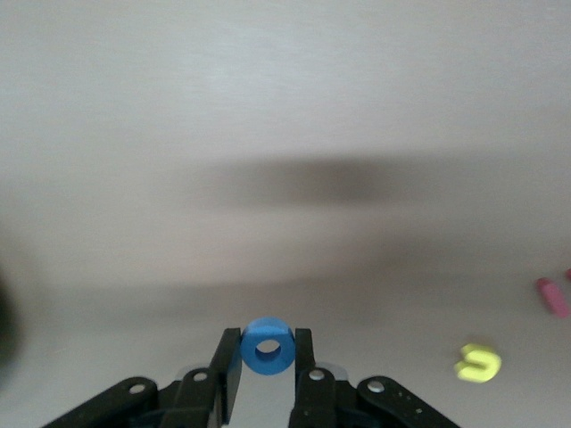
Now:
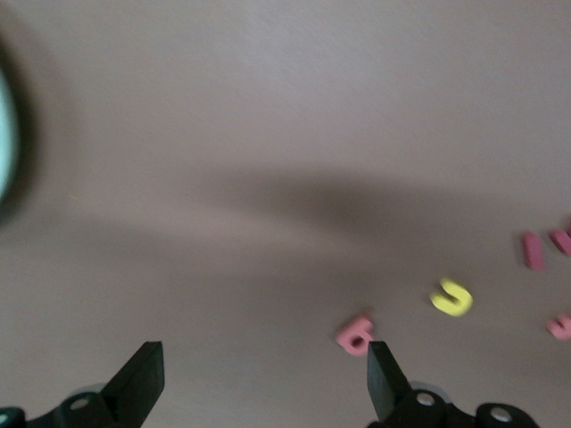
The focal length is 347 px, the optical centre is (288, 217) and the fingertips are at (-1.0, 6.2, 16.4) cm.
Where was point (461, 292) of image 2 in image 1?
[487, 356]
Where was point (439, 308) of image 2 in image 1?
[465, 377]
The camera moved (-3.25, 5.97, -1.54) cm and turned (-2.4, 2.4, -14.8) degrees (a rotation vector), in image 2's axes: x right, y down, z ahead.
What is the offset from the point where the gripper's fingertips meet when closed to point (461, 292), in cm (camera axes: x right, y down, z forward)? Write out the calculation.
In image 1: (487, 356)
Lens distortion: small
Without the rotation = (487, 356) rotated by (2.4, -2.4, 14.8) degrees = (427, 379)
Disparity in y = 379 - 292 = 87 px
Pixels from centre = 379 - 217 = 162 px
Depth = (focal length * move down - pixels from centre * move ahead) / disparity = (347 * 5.97 - 162 * (-1.54)) / 87 = (2071.59 - (-249.48)) / 87 = 2321.07 / 87 = 26.7 cm
Right of the camera ~ 13.5 cm
Down from the camera ~ 5.8 cm
From the fingertips = (right, down, depth) - fingertips = (13.5, 5.8, 26.7) - (-1.0, 6.2, 16.4) = (14.5, -0.4, 10.3) cm
Is that point where the fingertips would close? no
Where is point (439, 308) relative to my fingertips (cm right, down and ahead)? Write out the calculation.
In image 1: (465, 377)
Lens distortion: small
Without the rotation = (465, 377) rotated by (2.4, -2.4, 14.8) degrees = (401, 394)
Disparity in y = 394 - 308 = 86 px
Pixels from centre = 394 - 217 = 177 px
Depth = (focal length * move down - pixels from centre * move ahead) / disparity = (347 * 5.97 - 177 * (-1.54)) / 86 = (2071.59 - (-272.58)) / 86 = 2344.17 / 86 = 27.3 cm
Right of the camera ~ 12.0 cm
Down from the camera ~ 7.1 cm
From the fingertips = (right, down, depth) - fingertips = (12.0, 7.1, 27.3) - (-1.0, 6.2, 16.4) = (13.0, 0.9, 10.9) cm
Is that point where the fingertips would close? no
